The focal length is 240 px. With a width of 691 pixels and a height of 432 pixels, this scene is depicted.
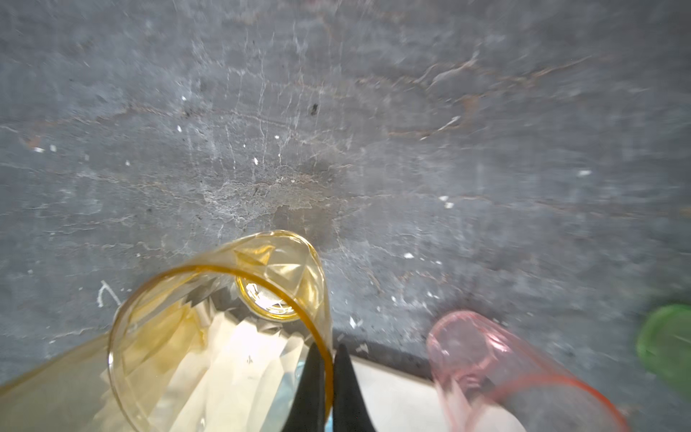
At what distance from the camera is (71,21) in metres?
0.209

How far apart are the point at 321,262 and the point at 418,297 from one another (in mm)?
90

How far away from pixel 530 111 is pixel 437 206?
9.8 cm

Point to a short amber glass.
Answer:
(224, 328)

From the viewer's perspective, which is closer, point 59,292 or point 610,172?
point 610,172

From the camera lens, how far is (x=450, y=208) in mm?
204

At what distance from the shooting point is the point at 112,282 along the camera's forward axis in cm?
23.3

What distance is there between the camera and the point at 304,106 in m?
0.203

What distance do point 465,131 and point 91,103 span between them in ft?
1.060

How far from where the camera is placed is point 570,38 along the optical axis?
0.605 feet

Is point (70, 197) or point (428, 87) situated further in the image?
point (70, 197)

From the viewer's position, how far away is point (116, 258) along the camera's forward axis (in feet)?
0.753

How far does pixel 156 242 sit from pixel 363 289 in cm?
19.4

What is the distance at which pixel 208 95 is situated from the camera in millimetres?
207

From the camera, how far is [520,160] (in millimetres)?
196

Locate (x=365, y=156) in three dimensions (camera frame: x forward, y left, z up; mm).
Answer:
(204, -29, 47)

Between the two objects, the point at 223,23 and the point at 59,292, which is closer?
the point at 223,23

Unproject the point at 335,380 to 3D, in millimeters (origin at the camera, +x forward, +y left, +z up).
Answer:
(74, -2, -47)
